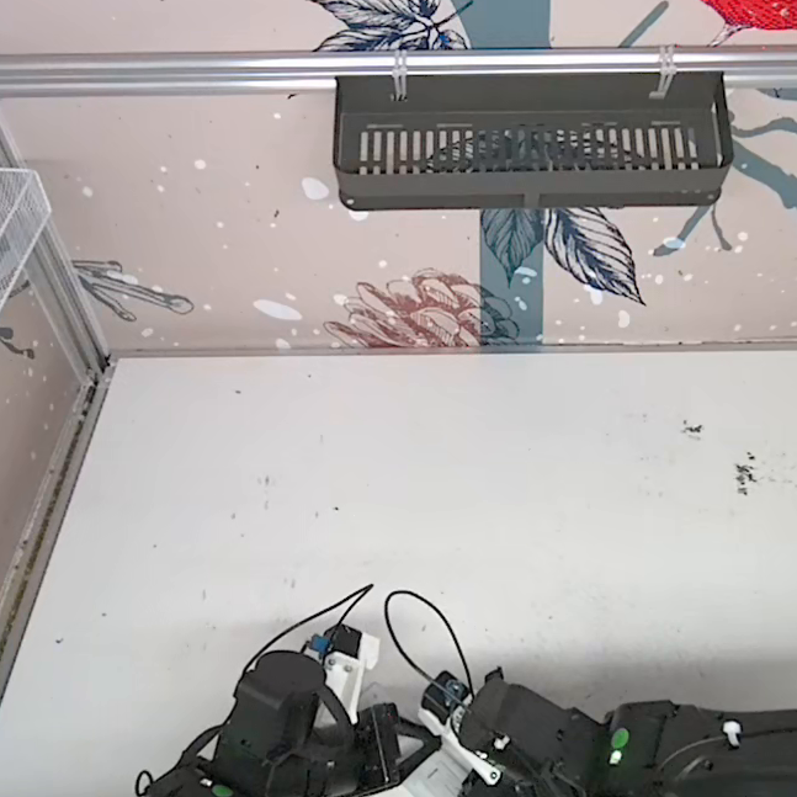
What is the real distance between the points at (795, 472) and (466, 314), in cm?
48.5
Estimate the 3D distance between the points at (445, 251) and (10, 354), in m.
0.564
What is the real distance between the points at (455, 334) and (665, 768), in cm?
80.0
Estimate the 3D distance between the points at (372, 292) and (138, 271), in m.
0.313
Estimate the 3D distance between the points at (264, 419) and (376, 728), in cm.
54.9
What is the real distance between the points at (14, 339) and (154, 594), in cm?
38.1
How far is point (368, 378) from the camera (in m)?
1.239
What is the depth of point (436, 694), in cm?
75.3
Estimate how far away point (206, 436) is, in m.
1.176
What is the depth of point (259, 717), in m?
0.674
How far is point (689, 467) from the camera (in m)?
1.124
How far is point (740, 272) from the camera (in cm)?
120.5
